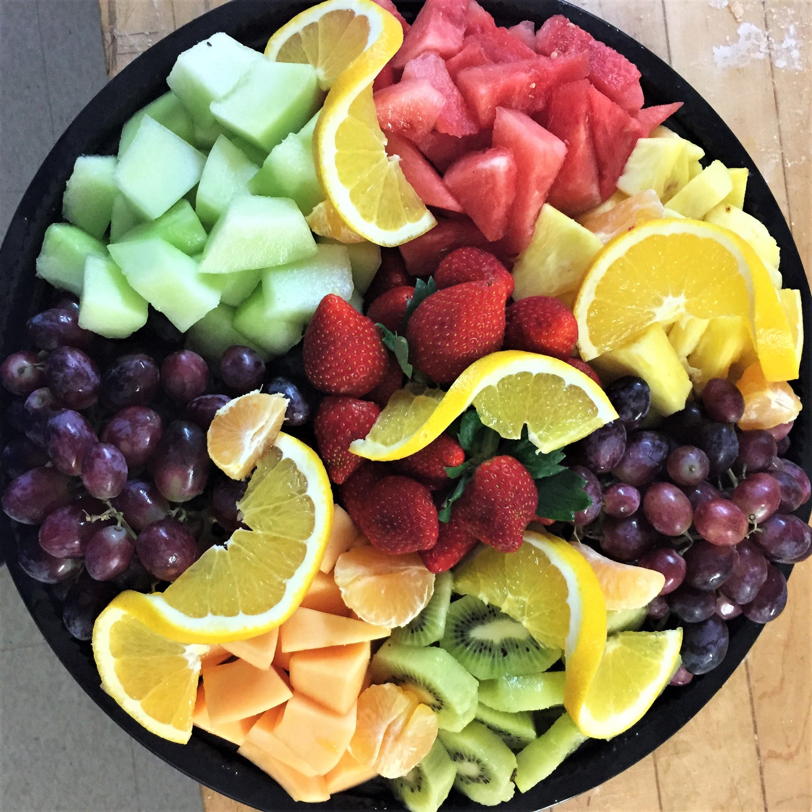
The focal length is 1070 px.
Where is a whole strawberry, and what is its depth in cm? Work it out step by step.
Position in the image: (456, 329)
Edges: (415, 365), (503, 287)
Size in pixels = √((503 − 415)² + (365 − 287)²) = 118 px
True size ≈ 4.8 cm
Depth = focal length × true size / size in pixels = 1070 × 4.8 / 118 = 43.5 cm
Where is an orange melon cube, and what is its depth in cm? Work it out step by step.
Position in the image: (325, 631)
Edges: (279, 631), (390, 630)
Size in pixels = √((390 − 279)² + (631 − 630)²) = 111 px
True size ≈ 4.7 cm
Depth = focal length × true size / size in pixels = 1070 × 4.7 / 111 = 45.3 cm
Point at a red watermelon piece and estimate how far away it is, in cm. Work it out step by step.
Position in the image: (528, 170)
Edges: (522, 250), (527, 115)
Size in pixels = √((527 − 522)² + (250 − 115)²) = 135 px
True size ≈ 6.0 cm
Depth = focal length × true size / size in pixels = 1070 × 6.0 / 135 = 47.6 cm
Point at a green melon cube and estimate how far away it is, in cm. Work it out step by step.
Position in the image: (257, 235)
Edges: (203, 251), (306, 223)
Size in pixels = √((306 − 203)² + (251 − 223)²) = 107 px
True size ≈ 4.5 cm
Depth = focal length × true size / size in pixels = 1070 × 4.5 / 107 = 45.0 cm
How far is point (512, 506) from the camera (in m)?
0.432
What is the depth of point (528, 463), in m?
0.453
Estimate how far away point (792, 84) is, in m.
0.560
